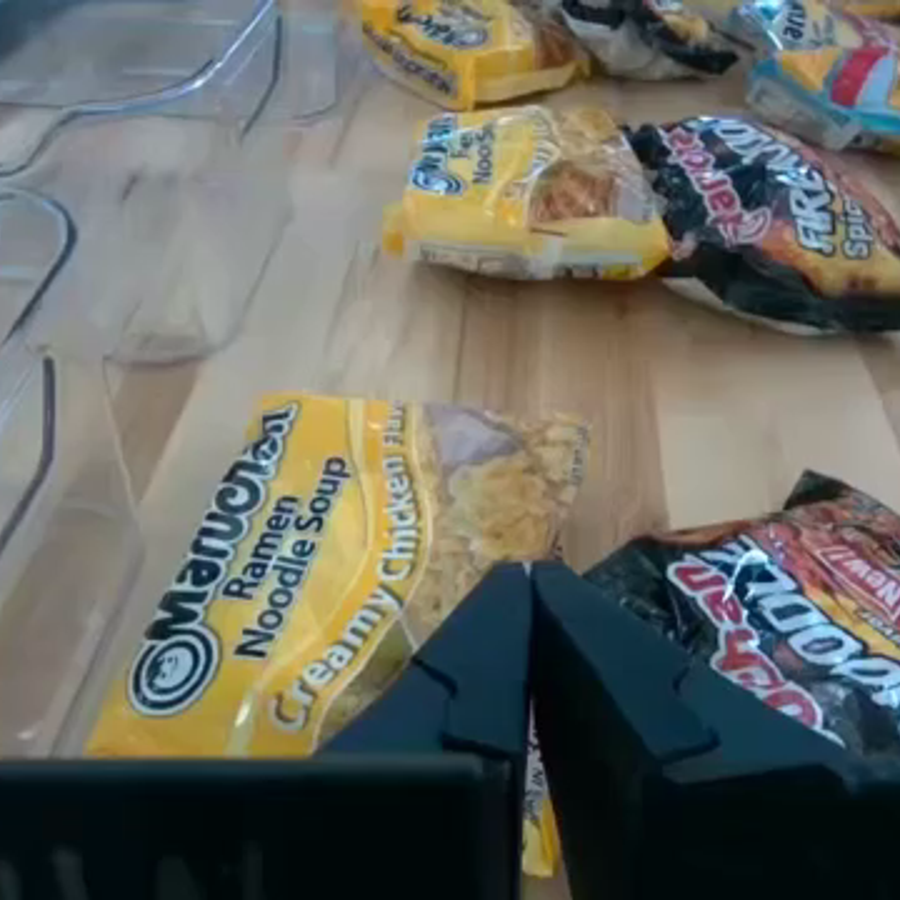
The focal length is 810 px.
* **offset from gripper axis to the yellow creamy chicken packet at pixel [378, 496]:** Left by 0.031 m and down by 0.033 m.
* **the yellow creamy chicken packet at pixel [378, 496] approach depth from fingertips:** 0.115 m.
